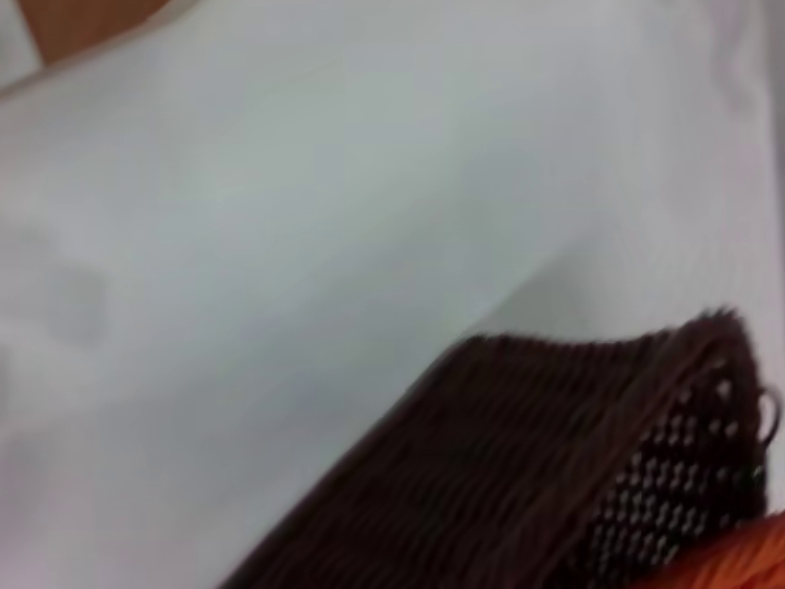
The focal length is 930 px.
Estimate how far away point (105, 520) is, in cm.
26.3
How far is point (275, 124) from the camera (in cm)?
29.8
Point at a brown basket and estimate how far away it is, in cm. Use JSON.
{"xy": [535, 464], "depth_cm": 27.1}
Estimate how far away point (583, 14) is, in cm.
43.3
